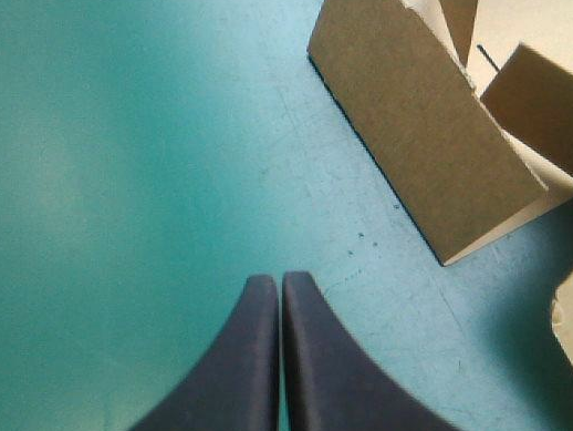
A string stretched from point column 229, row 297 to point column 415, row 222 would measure 13 centimetres.
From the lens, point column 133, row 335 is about 36 centimetres away.
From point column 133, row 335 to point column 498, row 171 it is 24 centimetres.
